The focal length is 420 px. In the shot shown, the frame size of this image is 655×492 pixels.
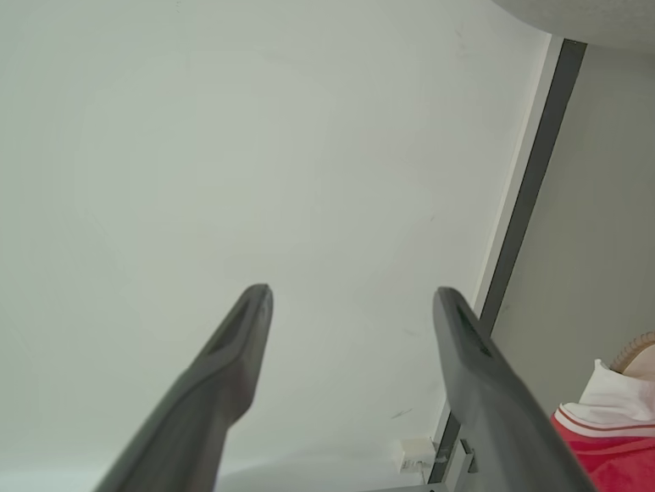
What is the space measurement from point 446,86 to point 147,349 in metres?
0.746

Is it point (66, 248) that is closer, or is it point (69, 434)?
point (66, 248)

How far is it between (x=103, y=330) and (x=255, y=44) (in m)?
0.594

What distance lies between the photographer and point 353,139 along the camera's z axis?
0.692 m

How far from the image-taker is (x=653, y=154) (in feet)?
1.703

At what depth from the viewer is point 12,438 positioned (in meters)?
0.931

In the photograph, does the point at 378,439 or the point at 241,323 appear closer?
the point at 241,323

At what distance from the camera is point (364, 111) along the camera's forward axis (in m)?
0.672

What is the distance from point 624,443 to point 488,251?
47.2cm

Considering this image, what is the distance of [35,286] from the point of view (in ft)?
2.499

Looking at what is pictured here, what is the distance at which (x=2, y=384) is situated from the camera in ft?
2.806

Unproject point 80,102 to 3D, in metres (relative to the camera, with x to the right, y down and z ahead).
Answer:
(-0.353, -0.206, 0.629)

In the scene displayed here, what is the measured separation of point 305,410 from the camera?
991mm

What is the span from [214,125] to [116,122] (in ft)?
0.461

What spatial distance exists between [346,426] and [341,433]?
3.1 cm

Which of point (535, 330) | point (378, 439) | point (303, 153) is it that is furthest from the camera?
point (378, 439)

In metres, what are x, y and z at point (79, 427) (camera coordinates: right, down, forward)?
(-0.557, 0.406, 0.936)

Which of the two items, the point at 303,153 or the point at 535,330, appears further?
the point at 535,330

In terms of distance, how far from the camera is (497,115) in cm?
69.5

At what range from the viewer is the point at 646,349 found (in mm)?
362

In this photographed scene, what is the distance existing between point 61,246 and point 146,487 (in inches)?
31.25

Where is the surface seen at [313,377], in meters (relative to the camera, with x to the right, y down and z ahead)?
(-0.032, 0.300, 0.942)

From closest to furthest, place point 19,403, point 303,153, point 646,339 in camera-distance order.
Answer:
point 646,339 → point 303,153 → point 19,403
